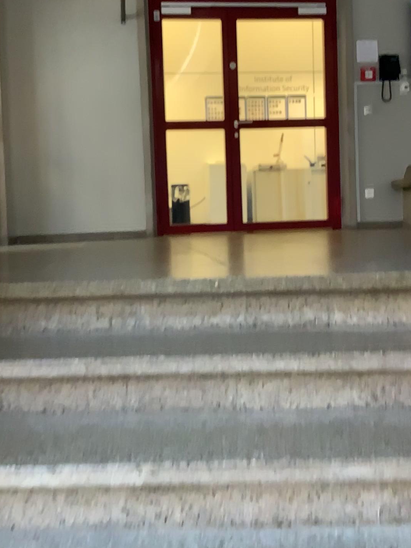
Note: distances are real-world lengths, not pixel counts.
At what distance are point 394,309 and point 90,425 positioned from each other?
1.00m

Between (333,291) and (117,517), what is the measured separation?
970 millimetres

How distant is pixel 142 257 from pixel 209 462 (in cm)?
140

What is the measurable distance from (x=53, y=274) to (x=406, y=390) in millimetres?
1249

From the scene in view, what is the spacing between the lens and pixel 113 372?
177cm

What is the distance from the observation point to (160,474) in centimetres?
147

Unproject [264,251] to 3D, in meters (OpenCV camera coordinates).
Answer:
(0.24, -0.09, 2.51)

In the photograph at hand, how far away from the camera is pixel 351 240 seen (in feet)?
8.31

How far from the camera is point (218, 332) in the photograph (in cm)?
197

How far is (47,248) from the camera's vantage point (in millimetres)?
2997

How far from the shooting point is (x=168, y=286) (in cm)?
201

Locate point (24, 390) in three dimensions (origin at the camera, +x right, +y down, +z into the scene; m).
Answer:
(-0.51, 0.33, 1.78)

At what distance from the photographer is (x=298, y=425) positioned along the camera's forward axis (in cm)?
158

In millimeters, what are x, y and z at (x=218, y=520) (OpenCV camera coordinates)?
(28, 557, 1449)

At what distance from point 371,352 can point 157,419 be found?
0.63 metres

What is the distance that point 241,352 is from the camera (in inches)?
71.6

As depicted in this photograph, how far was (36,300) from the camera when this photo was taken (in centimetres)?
209
